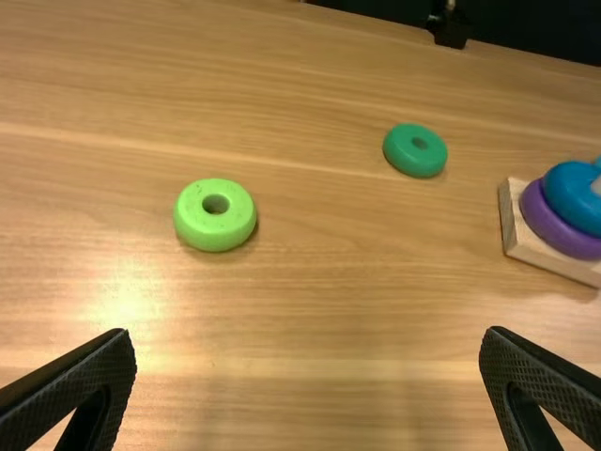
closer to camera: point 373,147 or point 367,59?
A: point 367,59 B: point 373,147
B
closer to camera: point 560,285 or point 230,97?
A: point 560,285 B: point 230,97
A
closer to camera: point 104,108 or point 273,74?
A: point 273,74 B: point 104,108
B
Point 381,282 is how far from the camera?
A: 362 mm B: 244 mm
B
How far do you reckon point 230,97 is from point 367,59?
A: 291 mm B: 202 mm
B
